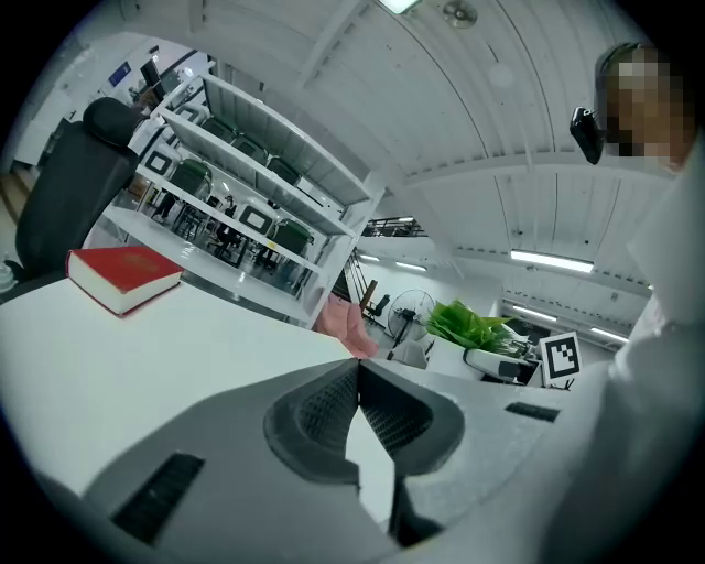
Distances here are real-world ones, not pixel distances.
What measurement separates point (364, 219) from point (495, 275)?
378.7 cm

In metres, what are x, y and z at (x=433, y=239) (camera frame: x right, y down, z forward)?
(1.481, -0.733, 2.918)

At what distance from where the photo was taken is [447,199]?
219.7cm

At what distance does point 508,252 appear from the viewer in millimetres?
2344

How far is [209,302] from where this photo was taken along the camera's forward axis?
1.236ft

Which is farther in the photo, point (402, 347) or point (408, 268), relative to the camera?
point (408, 268)

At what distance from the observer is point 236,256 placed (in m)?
3.428

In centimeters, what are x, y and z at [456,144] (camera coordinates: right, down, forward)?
(109.2, -143.7, 132.6)

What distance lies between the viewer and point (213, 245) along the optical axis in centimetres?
295.8

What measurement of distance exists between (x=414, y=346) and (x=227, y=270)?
1.978 m

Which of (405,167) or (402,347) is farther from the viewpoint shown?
(405,167)

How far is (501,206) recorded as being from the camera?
166.7 centimetres

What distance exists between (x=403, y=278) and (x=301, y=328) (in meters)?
4.803

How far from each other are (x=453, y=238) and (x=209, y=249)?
5.119 meters

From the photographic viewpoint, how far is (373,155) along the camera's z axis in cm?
188.0

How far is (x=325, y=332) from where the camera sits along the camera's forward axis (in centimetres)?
142.7

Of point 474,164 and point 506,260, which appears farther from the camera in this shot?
point 506,260
